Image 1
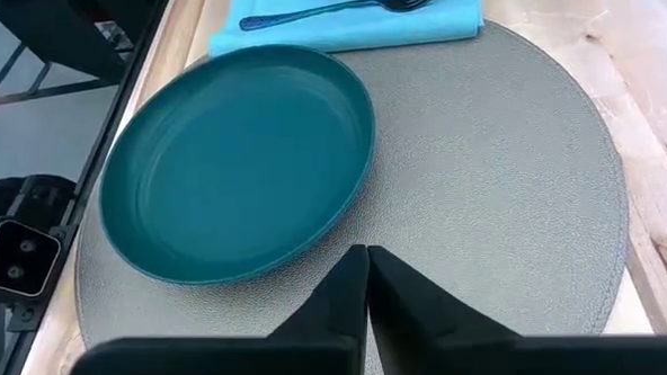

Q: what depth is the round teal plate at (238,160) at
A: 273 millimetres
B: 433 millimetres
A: A
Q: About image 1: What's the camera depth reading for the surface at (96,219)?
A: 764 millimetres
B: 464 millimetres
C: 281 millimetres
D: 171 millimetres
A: C
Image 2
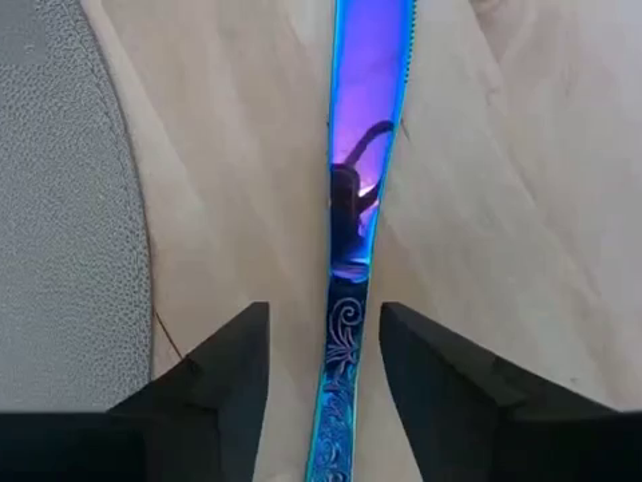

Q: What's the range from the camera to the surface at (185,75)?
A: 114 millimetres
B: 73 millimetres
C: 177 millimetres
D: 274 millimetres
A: A
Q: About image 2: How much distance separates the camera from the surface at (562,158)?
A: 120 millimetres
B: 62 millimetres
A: A
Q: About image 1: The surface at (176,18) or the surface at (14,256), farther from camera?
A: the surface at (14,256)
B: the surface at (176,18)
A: B
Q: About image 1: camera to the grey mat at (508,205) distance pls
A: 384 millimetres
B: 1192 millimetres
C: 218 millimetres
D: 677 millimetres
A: C
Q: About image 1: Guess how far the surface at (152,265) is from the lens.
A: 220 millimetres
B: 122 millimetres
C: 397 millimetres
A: A
